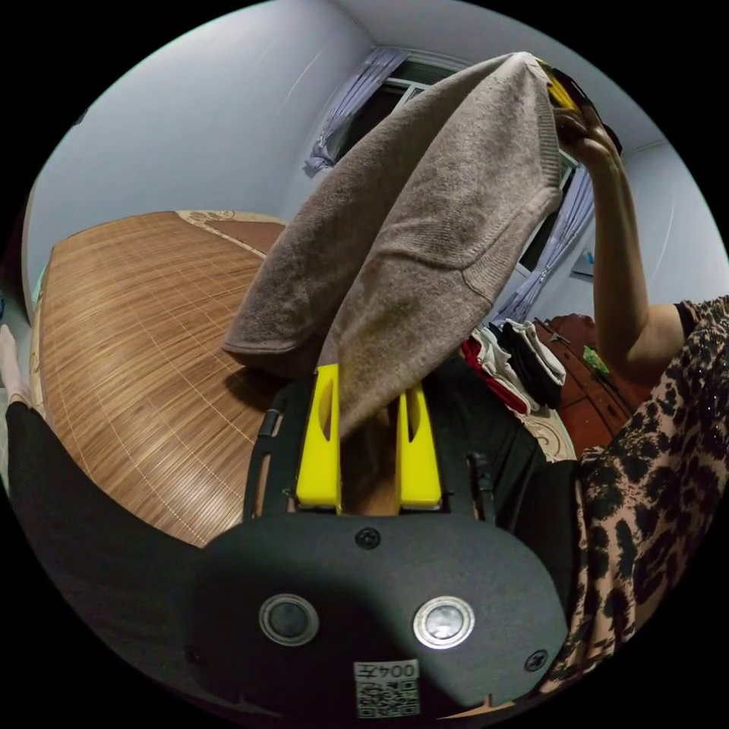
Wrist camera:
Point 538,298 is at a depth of 7.2 feet.
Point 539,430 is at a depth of 2.7 feet.
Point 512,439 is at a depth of 1.1 feet.
